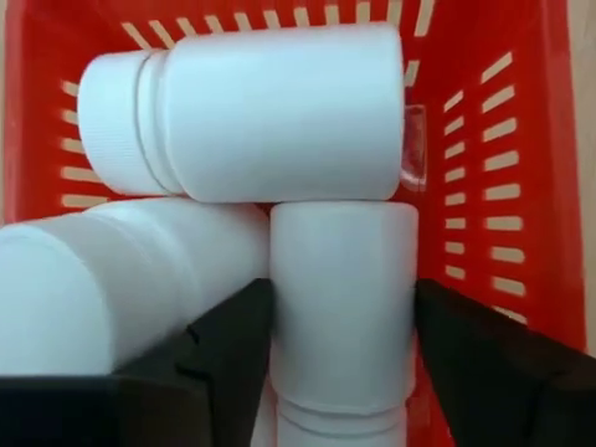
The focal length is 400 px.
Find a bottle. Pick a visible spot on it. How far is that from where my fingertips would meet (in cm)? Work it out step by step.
Where the fingertips would meet: at (341, 293), depth ≈ 10.9 cm
Bottle: at (252, 117), depth ≈ 8.1 cm
Ahead = object depth − fingertip depth = 8.1 − 10.9 = -2.8 cm
Right of the fingertips ≈ -2.1 cm
Down from the fingertips ≈ -4.0 cm
Total distance = √(ahead² + right² + down²) = √((-2.8)² + (-2.1)² + (-4.0)²) = 5.3 cm
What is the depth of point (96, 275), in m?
0.064
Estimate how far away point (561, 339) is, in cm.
7.8
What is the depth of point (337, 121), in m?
0.080
